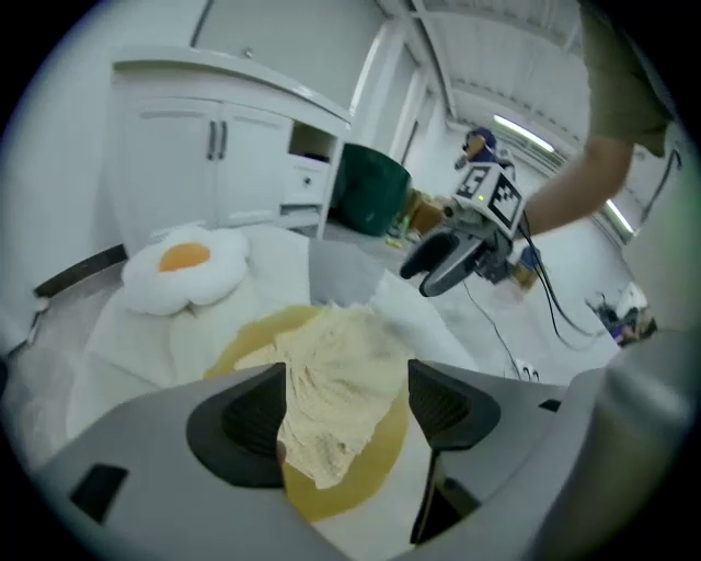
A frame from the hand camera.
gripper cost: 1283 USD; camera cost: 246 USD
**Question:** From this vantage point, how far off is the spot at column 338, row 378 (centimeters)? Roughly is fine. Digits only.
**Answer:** 22

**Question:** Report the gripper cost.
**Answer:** The gripper cost is 1283 USD.

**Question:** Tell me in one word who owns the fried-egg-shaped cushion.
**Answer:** Unknown

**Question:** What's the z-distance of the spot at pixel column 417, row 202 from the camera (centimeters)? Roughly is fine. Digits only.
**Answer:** 203

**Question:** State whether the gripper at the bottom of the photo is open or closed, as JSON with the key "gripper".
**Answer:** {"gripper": "open"}

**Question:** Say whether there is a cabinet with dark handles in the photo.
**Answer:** Yes, there is.

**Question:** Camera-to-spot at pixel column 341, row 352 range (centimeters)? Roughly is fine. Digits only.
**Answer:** 25

